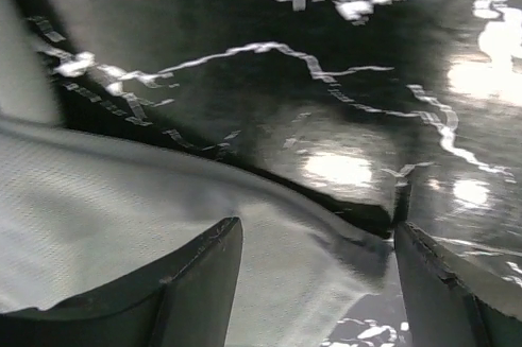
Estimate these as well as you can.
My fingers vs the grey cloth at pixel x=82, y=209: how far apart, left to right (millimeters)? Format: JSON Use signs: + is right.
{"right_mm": -77}
